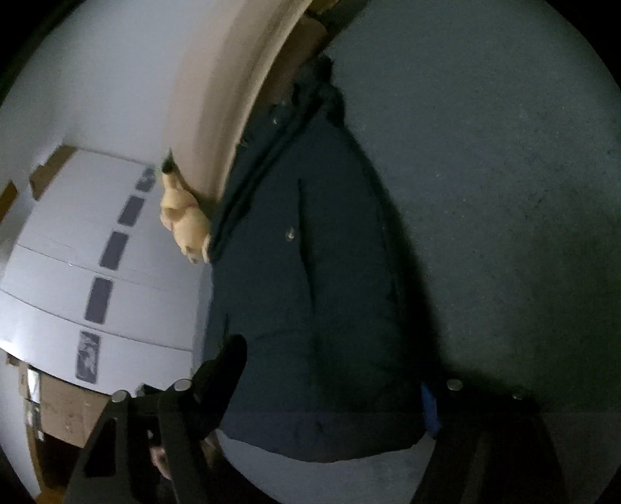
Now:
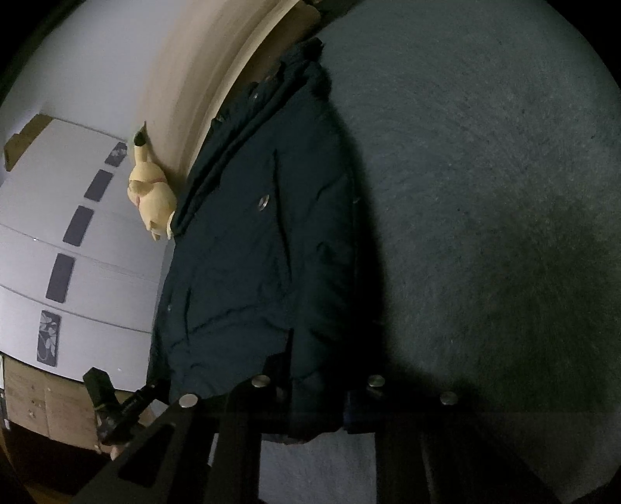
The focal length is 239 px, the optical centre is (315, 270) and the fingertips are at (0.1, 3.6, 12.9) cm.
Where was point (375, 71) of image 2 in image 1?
[386, 91]
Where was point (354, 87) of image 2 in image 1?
[368, 109]
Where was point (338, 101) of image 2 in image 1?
[355, 126]
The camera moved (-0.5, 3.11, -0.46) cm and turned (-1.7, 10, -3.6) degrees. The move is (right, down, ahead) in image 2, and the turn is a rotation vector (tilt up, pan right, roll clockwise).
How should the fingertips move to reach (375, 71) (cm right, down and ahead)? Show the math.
Same point in image 1: (386, 91)
Lens distortion: too large to triangulate
Depth by eye ≈ 14.0 cm
Right of the camera ≈ 4.9 cm
Down from the camera ≈ -16.4 cm
Offset = (right, down, depth) - fingertips = (4.9, -16.4, 14.0) - (0.1, 3.6, 12.9) = (4.8, -20.0, 1.1) cm
Between the fingers? no
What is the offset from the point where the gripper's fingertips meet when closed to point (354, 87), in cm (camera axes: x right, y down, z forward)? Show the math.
Same point in image 1: (368, 109)
Lens distortion: too large to triangulate
Depth by eye ≈ 15.5 cm
Right of the camera ≈ 3.4 cm
Down from the camera ≈ -15.5 cm
Offset = (right, down, depth) - fingertips = (3.4, -15.5, 15.5) - (0.1, 3.6, 12.9) = (3.3, -19.1, 2.6) cm
Between the fingers? no
